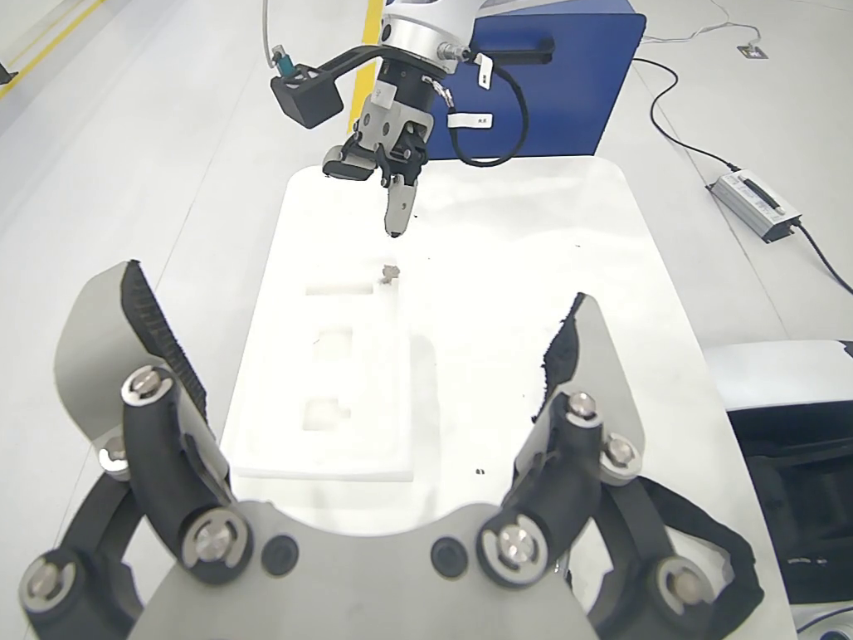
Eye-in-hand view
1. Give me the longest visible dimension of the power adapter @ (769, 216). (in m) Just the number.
0.28
